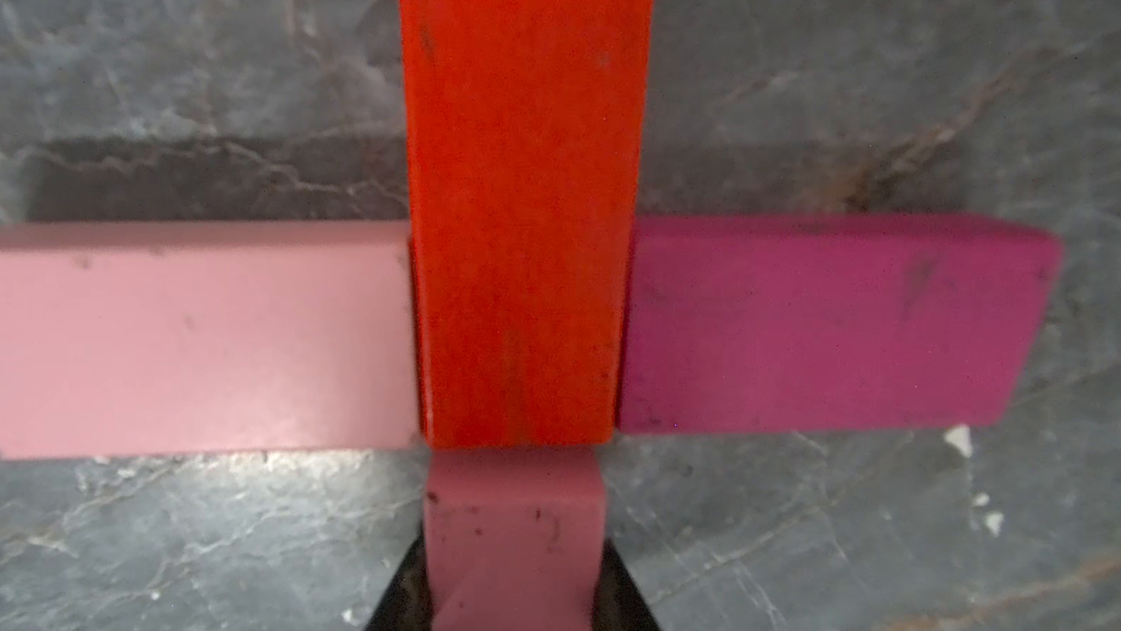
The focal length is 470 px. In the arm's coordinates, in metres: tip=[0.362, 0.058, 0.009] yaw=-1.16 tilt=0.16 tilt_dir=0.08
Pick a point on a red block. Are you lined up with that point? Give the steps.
Red block: at (525, 42)
Spot straight below the gripper: (520, 563)
Offset right in the image ≈ -0.002 m
Offset up in the image ≈ 0.086 m
Image right, in the arm's axes = (cos(yaw), sin(yaw)) = (cos(-1.16), sin(-1.16)) = (0.399, -0.917)
Image up, in the arm's axes = (-sin(yaw), cos(yaw)) = (0.917, 0.399)
Move = offset right · image right + offset up · image up = -0.002 · (0.399, -0.917) + 0.086 · (0.917, 0.399) = (0.078, 0.036) m
Goal = tip + move = (0.362, 0.058) + (0.078, 0.036) = (0.440, 0.094) m
Distance to move = √(0.078² + 0.036²) = 0.086 m
Lined up (within 0.02 m)? 0.086 ≥ 0.02, so no
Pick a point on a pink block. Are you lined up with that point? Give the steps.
Pink block: at (130, 339)
Spot straight below the gripper: (520, 563)
Offset right in the image ≈ -0.052 m
Offset up in the image ≈ 0.052 m
Image right, in the arm's axes = (cos(yaw), sin(yaw)) = (cos(-1.16), sin(-1.16)) = (0.399, -0.917)
Image up, in the arm's axes = (-sin(yaw), cos(yaw)) = (0.917, 0.399)
Move = offset right · image right + offset up · image up = -0.052 · (0.399, -0.917) + 0.052 · (0.917, 0.399) = (0.027, 0.068) m
Goal = tip + move = (0.362, 0.058) + (0.027, 0.068) = (0.389, 0.126) m
Distance to move = √(0.027² + 0.068²) = 0.073 m
Lined up (within 0.02 m)? 0.073 ≥ 0.02, so no
